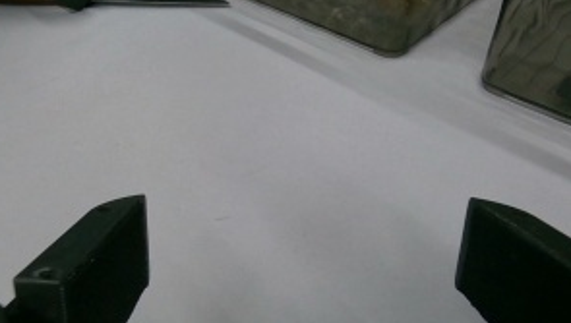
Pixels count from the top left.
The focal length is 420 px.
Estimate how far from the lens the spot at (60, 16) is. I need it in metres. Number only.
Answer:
0.300
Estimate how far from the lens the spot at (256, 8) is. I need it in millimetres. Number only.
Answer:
276
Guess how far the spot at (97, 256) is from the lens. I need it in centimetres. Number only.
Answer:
6.8
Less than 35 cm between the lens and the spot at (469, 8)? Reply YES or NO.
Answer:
YES
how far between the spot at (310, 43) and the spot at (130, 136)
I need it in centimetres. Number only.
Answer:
11.2
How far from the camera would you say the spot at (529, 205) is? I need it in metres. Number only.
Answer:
0.156
